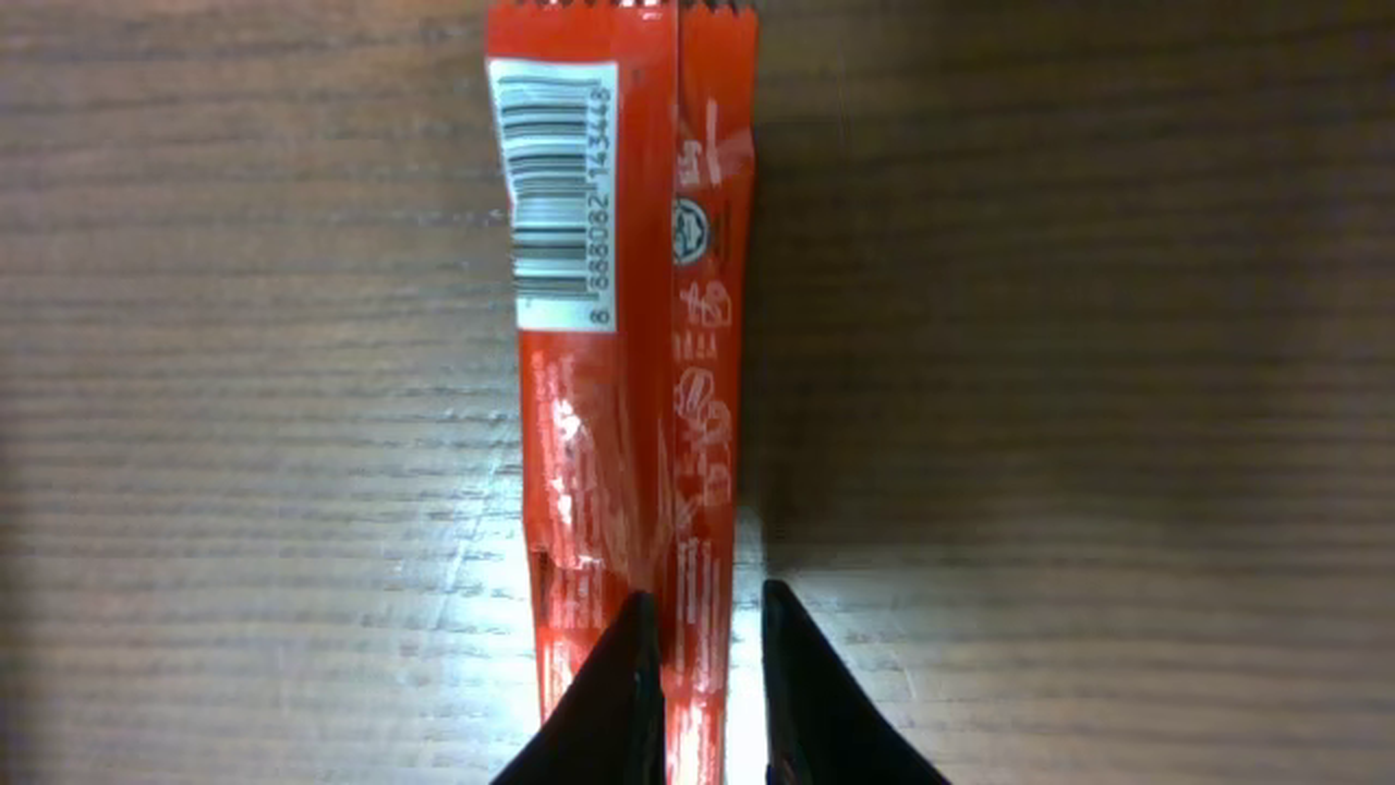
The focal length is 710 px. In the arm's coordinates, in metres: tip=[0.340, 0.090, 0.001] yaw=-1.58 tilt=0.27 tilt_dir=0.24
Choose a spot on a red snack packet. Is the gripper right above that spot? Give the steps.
Red snack packet: pixel (622, 118)
Spot straight below the gripper: (691, 635)
Error right in the image ≈ -0.009 m
Error up in the image ≈ 0.068 m
Image right, in the arm's axes = (cos(yaw), sin(yaw)) = (cos(-1.58), sin(-1.58)) = (-0.009, -1.000)
Image up, in the arm's axes = (-sin(yaw), cos(yaw)) = (1.000, -0.009)
Move = error right × image right + error up × image up = -0.009 × (-0.009, -1.000) + 0.068 × (1.000, -0.009) = (0.068, 0.008) m
New position = tip + move = (0.340, 0.090) + (0.068, 0.008) = (0.408, 0.098) m
Distance to move = √(0.068² + 0.008²) = 0.068 m
Lined up (within 0.02 m)? 0.068 ≥ 0.02, so no
